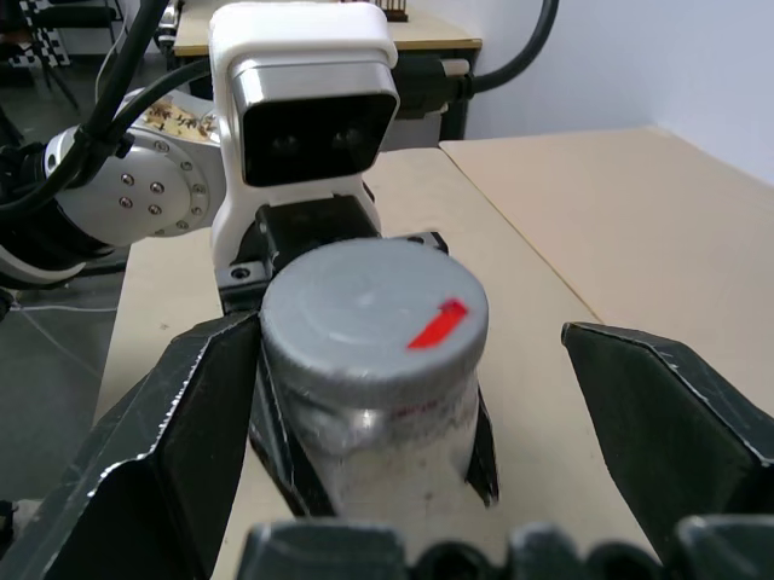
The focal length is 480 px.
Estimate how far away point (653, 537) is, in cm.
7.3
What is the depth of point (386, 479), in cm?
9.5
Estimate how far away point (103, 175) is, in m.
0.208
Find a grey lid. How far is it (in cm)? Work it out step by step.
Position in the image: (345, 311)
Opposite edges: (263, 323), (486, 323)
Apparent size = 486 − 263 = 223 px
Real size ≈ 4.3 cm
Depth = focal length × real size / apparent size = 480 × 4.3 / 223 = 9.3 cm
